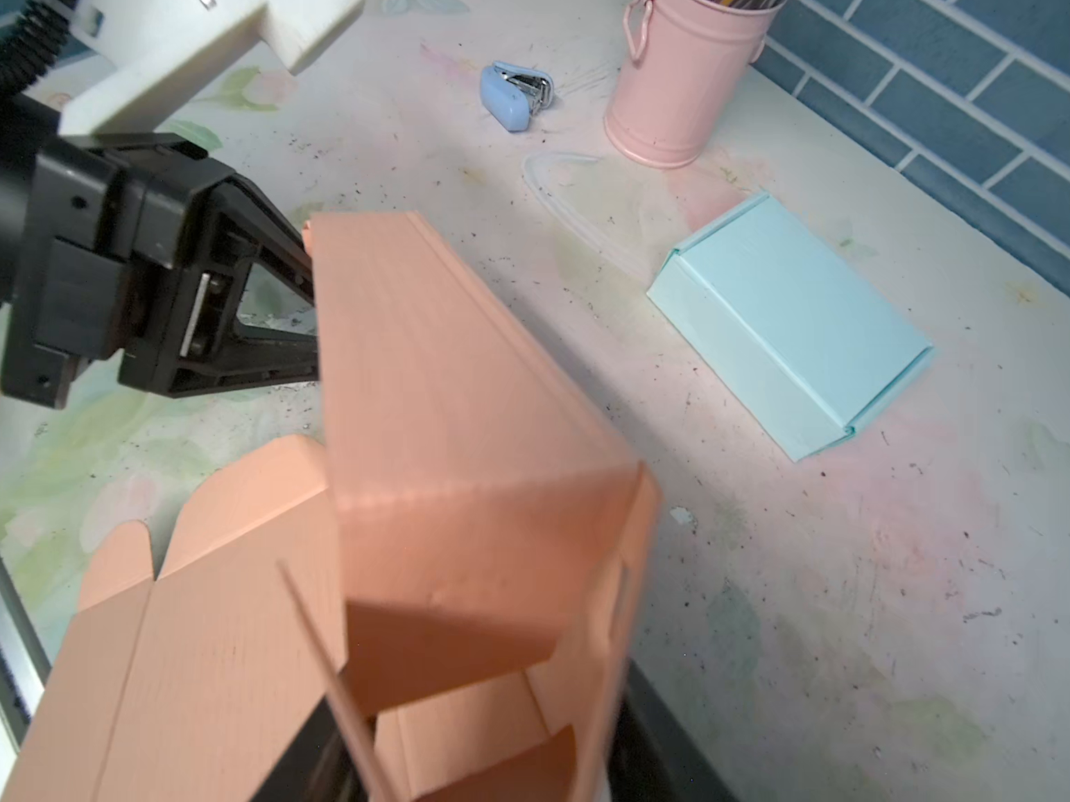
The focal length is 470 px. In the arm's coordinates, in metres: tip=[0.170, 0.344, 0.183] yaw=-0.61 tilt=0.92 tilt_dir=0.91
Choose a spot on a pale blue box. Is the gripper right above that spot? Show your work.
Pale blue box: pixel (790, 326)
Spot straight below the gripper: (452, 658)
Offset right in the picture ≈ 0.212 m
Offset up in the picture ≈ 0.179 m
Picture right, in the arm's axes = (cos(yaw), sin(yaw)) = (cos(-0.61), sin(-0.61)) = (0.820, -0.573)
Picture up, in the arm's axes = (-sin(yaw), cos(yaw)) = (0.573, 0.820)
Move = offset right × picture right + offset up × picture up = 0.212 × (0.820, -0.573) + 0.179 × (0.573, 0.820) = (0.276, 0.025) m
Goal = tip + move = (0.170, 0.344) + (0.276, 0.025) = (0.446, 0.369) m
Distance to move = √(0.276² + 0.025²) = 0.277 m
Lined up (within 0.02 m)? 0.277 ≥ 0.02, so no
